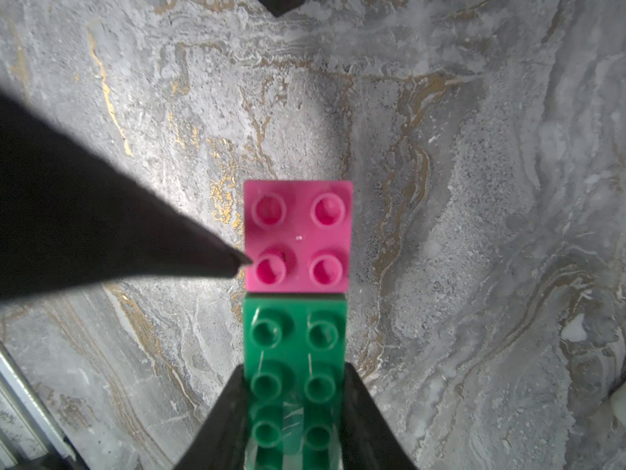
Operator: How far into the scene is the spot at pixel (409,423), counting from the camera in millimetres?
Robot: About 225 mm
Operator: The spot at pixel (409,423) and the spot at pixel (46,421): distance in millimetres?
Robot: About 291 mm
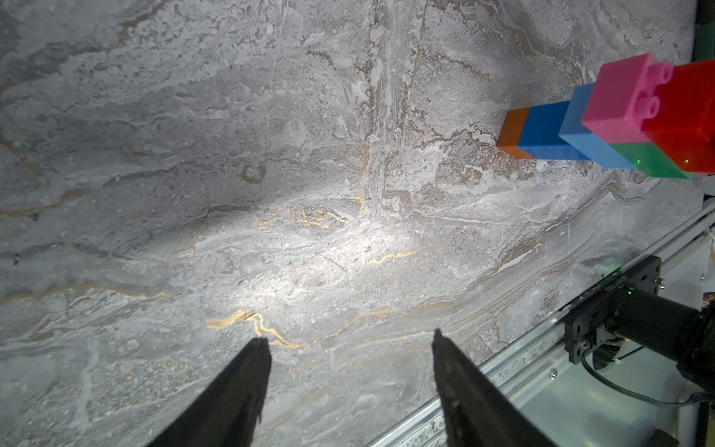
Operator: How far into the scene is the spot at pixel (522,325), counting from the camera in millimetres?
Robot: About 284 mm
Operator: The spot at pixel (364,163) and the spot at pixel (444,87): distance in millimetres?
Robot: About 85 mm
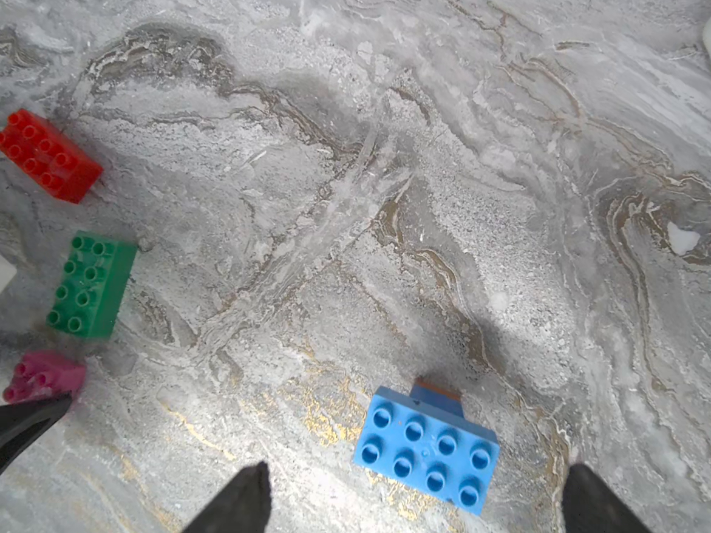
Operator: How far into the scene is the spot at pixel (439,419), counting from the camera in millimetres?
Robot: About 191 mm
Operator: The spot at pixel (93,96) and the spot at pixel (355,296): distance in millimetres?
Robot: About 243 mm
